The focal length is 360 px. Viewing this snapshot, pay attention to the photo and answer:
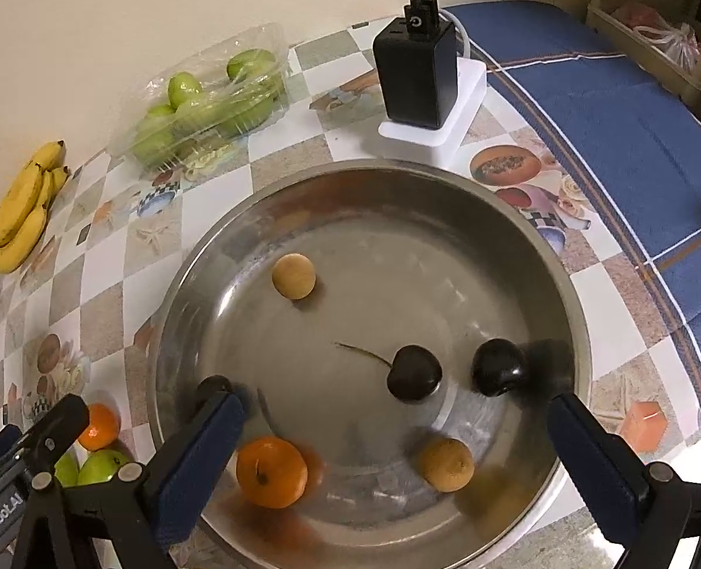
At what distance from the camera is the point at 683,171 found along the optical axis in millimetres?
187

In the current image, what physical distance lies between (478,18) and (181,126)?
35.3 cm

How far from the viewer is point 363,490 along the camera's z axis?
6.42 inches

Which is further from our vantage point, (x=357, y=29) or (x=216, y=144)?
(x=357, y=29)

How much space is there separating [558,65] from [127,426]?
48.6 centimetres

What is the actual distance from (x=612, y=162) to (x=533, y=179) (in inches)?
2.91

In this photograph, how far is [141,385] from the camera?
22.0cm

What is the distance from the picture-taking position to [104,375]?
23.1 cm

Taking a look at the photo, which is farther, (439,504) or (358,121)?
(358,121)

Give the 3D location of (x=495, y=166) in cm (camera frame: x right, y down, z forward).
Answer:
(9.9, -8.3, 22.7)

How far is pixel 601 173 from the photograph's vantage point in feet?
0.670

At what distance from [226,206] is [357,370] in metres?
0.165

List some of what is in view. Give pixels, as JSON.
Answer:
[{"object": "steel bowl", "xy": [564, 264]}]

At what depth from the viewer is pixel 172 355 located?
0.639ft

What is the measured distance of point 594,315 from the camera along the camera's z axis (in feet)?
0.551

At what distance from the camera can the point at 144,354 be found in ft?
0.751

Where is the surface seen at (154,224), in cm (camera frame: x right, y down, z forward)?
(-17.3, -5.3, 28.0)

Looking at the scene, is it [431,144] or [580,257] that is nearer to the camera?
[580,257]
